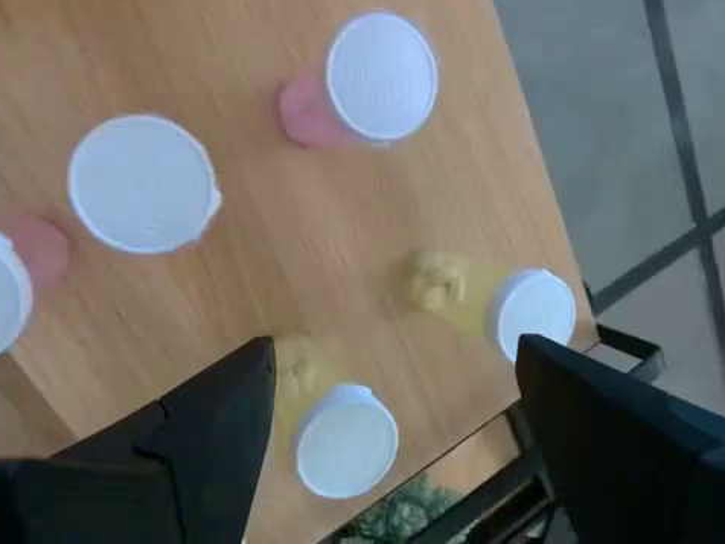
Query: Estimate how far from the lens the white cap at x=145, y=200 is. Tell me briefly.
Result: Relative to the camera, the white cap at x=145, y=200 sits at a depth of 9.4 centimetres.
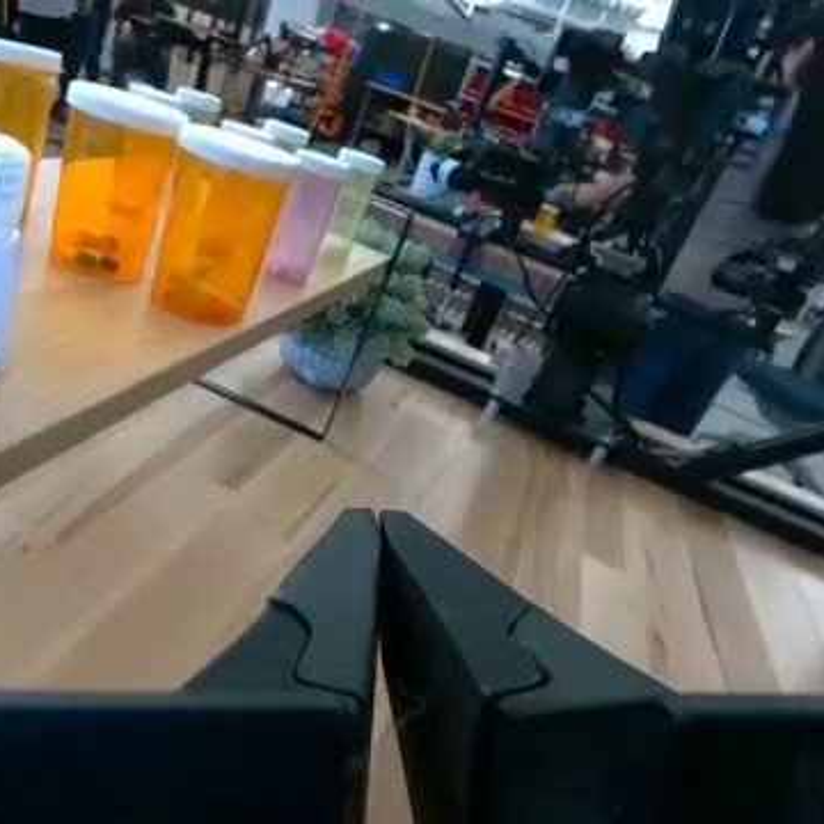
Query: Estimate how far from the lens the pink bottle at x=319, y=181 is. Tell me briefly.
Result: Relative to the camera, the pink bottle at x=319, y=181 sits at a depth of 35.3 centimetres.
